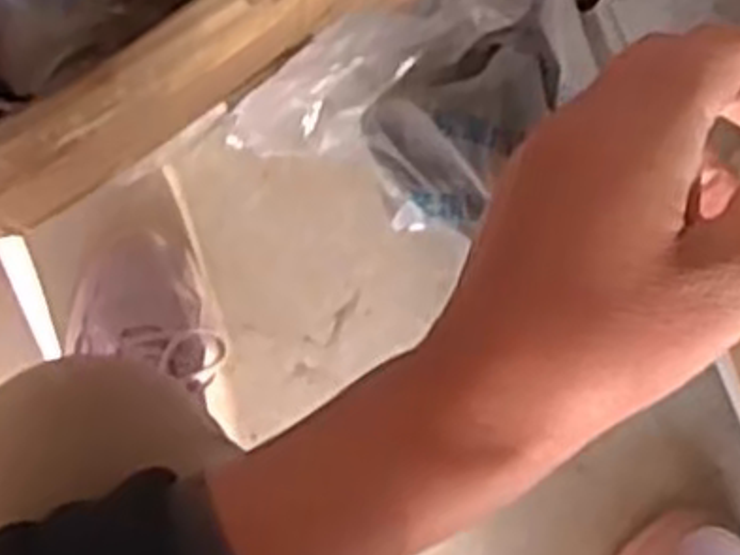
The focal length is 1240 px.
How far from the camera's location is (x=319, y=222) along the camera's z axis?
91.9 cm

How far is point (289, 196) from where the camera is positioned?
2.988 ft

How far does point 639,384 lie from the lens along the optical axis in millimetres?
325

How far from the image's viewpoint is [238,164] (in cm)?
89.6

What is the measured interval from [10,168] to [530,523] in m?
0.52

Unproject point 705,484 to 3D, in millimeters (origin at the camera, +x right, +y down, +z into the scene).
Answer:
(229, 143, 924)

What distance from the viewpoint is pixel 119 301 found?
0.82 meters

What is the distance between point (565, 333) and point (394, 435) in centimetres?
5.0

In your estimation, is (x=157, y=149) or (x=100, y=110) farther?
(x=157, y=149)

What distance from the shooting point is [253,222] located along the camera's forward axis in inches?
35.74

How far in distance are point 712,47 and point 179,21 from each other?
0.793ft

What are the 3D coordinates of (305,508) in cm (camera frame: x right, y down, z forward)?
(-1.7, 6.0, 32.7)

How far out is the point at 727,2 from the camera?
827mm

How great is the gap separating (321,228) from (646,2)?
0.898 ft

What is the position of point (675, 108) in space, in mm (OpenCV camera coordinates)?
(77, -44, 333)

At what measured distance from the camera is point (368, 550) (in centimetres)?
33.0

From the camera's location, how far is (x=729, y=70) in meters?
0.34

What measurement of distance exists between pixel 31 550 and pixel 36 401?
0.313 feet

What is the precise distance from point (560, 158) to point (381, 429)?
8.8cm
